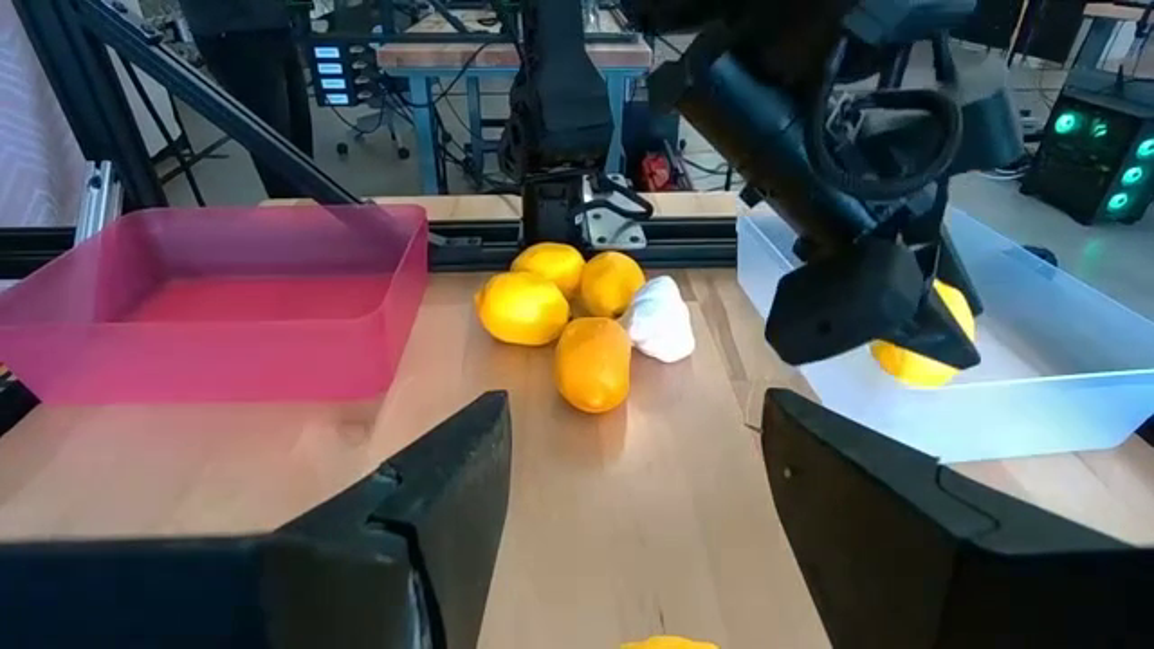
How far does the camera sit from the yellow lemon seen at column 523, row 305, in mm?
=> 424 millimetres
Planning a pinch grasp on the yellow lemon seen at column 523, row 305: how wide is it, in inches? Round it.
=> 3 inches
